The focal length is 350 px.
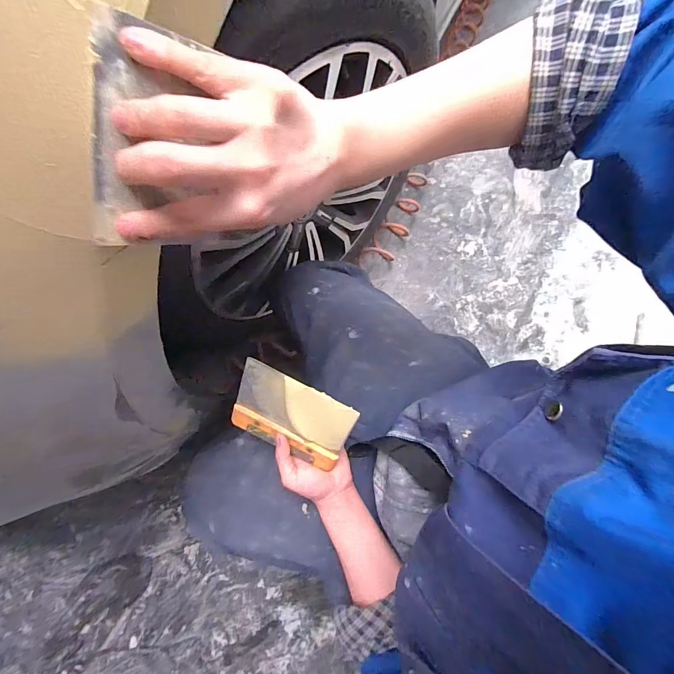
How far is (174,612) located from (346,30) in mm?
1055

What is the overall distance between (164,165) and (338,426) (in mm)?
324

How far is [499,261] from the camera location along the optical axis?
3.176ft

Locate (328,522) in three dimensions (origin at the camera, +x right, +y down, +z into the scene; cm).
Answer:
(-1.1, 24.6, 46.3)

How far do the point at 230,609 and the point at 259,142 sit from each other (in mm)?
912

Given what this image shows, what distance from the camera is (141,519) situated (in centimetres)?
79.0

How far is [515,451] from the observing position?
0.23 m

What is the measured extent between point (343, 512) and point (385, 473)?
0.08 meters

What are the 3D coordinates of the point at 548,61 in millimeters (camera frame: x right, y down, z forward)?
(132, -171, 216)

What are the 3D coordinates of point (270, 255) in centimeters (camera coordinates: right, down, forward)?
(-12.0, -14.6, 62.7)

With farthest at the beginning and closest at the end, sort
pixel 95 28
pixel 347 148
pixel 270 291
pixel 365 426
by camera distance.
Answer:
pixel 270 291
pixel 365 426
pixel 347 148
pixel 95 28

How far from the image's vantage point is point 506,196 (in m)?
1.03

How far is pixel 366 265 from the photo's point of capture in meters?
0.94

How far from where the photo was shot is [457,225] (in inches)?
39.42

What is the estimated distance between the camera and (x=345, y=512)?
463 millimetres

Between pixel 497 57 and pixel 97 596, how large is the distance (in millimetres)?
1108

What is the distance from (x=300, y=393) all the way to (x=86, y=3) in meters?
0.34

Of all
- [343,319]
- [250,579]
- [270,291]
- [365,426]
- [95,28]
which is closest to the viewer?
[95,28]

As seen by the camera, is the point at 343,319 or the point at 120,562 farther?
the point at 120,562

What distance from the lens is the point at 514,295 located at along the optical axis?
0.94m

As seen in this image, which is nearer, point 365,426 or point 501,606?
point 501,606

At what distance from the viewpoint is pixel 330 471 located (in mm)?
466

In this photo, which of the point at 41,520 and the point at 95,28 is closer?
the point at 95,28
